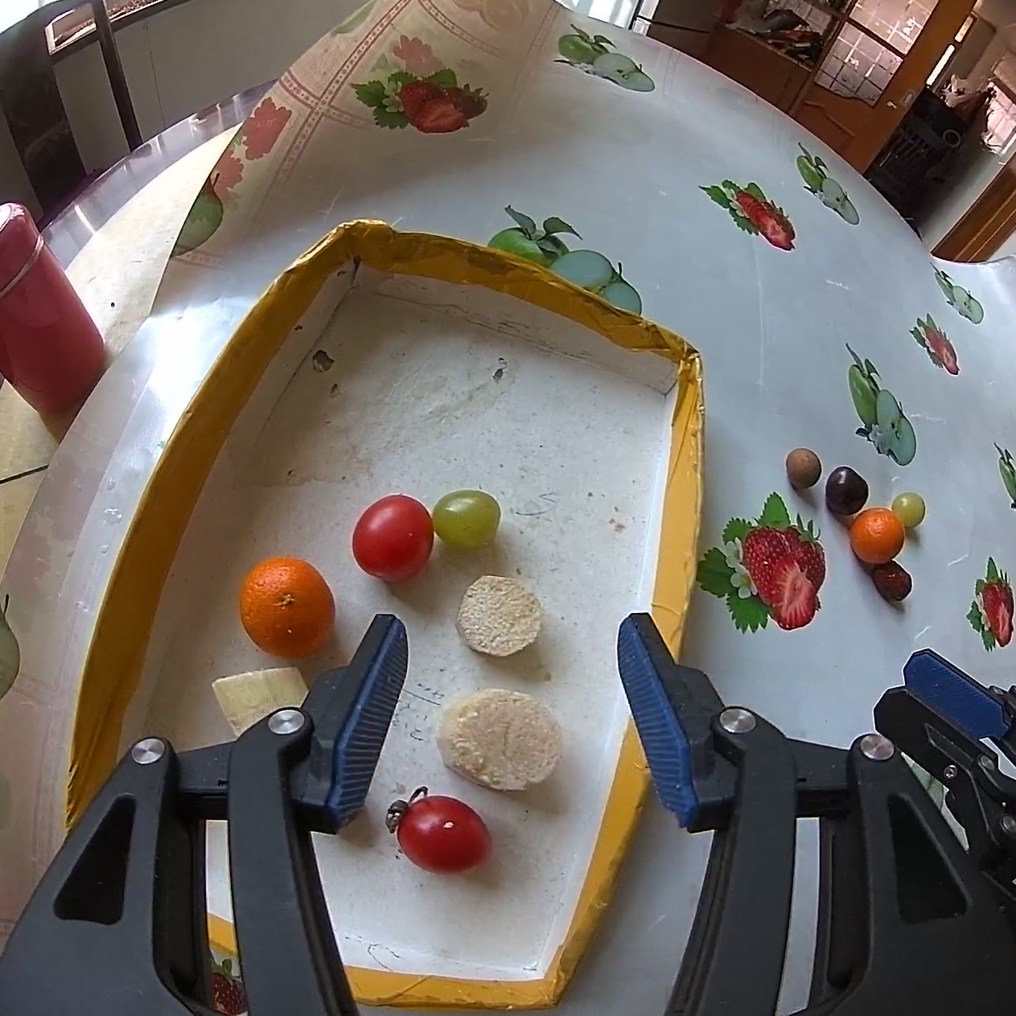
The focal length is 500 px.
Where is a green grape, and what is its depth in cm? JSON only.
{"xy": [466, 516], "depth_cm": 18.8}
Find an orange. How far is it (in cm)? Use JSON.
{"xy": [287, 603], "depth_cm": 15.2}
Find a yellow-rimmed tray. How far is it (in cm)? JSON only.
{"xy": [421, 368], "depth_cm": 22.9}
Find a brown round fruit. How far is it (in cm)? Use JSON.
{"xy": [801, 462], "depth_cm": 24.2}
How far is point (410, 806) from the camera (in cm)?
14.4
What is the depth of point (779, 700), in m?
0.203
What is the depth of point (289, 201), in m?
0.240
